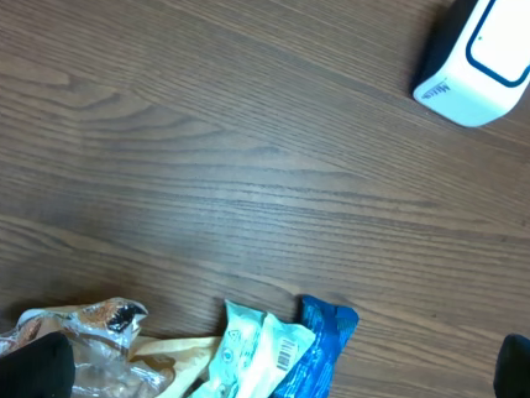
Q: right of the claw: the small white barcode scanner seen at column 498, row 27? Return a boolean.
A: True
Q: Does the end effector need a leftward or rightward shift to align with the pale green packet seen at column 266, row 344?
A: Left
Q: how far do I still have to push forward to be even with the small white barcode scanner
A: 0.333 m
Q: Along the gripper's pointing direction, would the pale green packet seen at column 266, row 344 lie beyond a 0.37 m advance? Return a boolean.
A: False
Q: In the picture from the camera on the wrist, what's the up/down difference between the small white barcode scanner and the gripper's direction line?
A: 0.066 m up
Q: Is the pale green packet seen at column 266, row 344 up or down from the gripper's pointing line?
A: Down
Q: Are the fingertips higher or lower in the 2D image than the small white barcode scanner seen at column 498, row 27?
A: Lower
